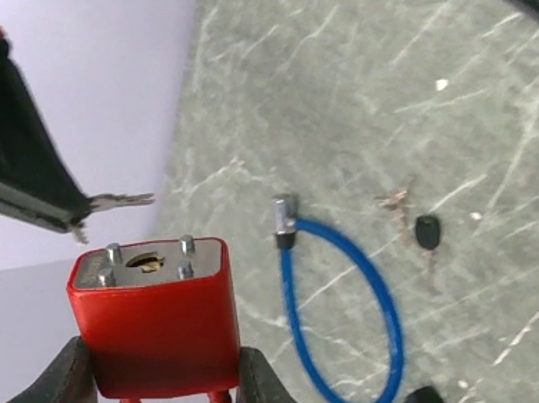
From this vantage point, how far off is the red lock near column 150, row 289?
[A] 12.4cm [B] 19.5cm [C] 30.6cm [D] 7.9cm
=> [A]
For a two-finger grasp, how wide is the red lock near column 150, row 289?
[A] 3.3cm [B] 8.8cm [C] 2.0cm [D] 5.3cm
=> [A]
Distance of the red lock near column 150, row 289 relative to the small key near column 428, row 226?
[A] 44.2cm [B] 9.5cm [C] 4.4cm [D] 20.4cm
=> [A]
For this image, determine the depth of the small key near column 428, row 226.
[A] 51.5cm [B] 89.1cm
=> [A]
